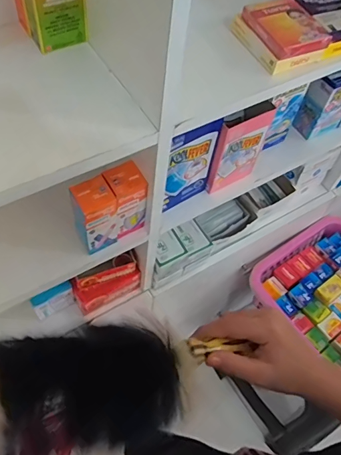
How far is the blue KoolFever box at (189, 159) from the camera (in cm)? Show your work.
Edge pixels: (221, 118), (163, 210)
Physical span ≈ 15.4 cm
Apparent span = √((221 − 163)² + (210 − 118)²) = 109 px
Focal length ≈ 420 px
Distance from the camera = focal length × physical span / apparent span = 420 × 15.4 / 109 = 59.3 cm
